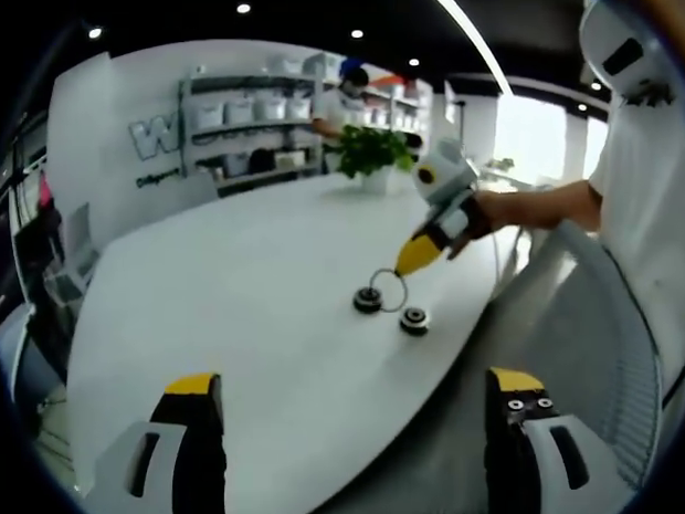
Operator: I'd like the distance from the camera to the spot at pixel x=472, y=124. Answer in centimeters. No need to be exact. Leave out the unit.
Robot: 392
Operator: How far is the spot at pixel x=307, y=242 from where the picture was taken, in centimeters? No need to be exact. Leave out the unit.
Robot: 55
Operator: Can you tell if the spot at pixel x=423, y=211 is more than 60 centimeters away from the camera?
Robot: yes
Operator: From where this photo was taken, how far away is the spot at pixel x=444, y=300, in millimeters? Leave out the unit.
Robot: 346
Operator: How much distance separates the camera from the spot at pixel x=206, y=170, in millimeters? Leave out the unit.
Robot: 1862
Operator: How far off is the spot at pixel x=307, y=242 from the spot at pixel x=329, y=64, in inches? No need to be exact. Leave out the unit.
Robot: 106
